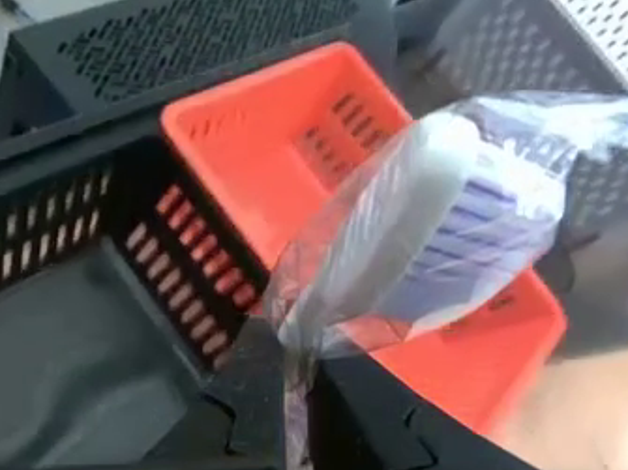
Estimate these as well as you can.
Which lies at the greater depth: the point at column 582, row 302 or the point at column 255, row 349? Use a full sentence.
Of the point at column 582, row 302 and the point at column 255, row 349, the more distant from the viewpoint is the point at column 582, row 302.
Tell me the distance from the camera to the point at column 595, row 203. Roughly is fine. Use a full sentence.
The point at column 595, row 203 lies at roughly 384 millimeters from the camera.
Find the depth of the point at column 495, row 15. Roughly is fine. Use a full sentence.
Looking through the camera, the point at column 495, row 15 is about 372 millimeters away.
How much distance separates the camera from the point at column 102, row 197? Roughly is fine. Use a full sentence.
The photo places the point at column 102, row 197 at a depth of 201 millimeters.
Note to self: check how much farther the point at column 250, row 279 is from the camera than the point at column 403, row 175. Roughly is fine. Use a full sentence.
Behind the point at column 403, row 175, at a greater camera distance, sits the point at column 250, row 279, by 117 millimeters.
Please determine how far apart the point at column 255, row 349 and the point at column 582, row 302 are. Roughly is fine. Use a full sentence.
distance from the point at column 255, row 349 to the point at column 582, row 302 is roughly 306 millimeters
For the log: distance between the point at column 403, row 175 and the point at column 595, row 203? Roughly is fine. Use a full sentence.
Measured in 3D, the distance from the point at column 403, row 175 to the point at column 595, row 203 is 341 millimeters.
